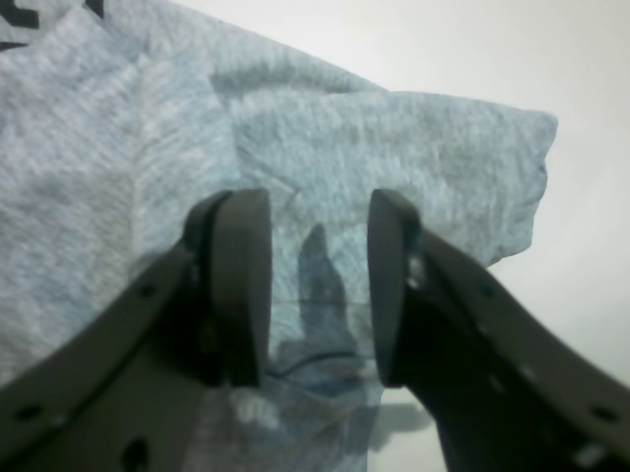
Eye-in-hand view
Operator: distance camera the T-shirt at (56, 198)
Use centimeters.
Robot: About 15.3 centimeters
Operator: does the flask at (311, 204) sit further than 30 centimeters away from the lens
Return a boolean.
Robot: I don't see a flask.
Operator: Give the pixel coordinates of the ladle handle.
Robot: The camera can't see the ladle handle from here.
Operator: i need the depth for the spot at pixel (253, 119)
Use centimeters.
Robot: About 16.4 centimeters
